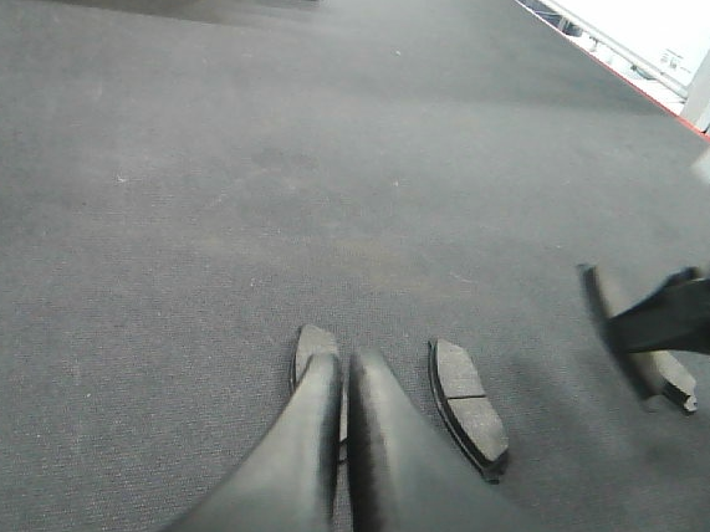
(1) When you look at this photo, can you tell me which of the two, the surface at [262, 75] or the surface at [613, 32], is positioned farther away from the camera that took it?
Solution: The surface at [613, 32]
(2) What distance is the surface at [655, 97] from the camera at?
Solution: 1126 millimeters
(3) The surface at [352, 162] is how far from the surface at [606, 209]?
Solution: 308 millimeters
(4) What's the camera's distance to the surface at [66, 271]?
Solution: 449 millimeters
